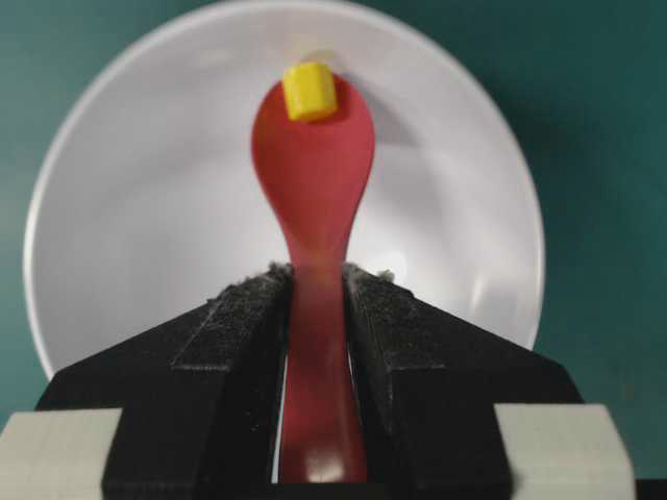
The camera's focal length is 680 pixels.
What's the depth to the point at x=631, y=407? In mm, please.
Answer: about 254 mm
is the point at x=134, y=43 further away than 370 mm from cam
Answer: no
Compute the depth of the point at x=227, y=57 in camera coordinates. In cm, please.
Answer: about 20.9 cm
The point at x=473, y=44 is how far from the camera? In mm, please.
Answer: about 262 mm
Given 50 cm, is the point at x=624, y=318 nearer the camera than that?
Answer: yes
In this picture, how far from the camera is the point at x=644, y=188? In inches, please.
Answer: about 10.0 in
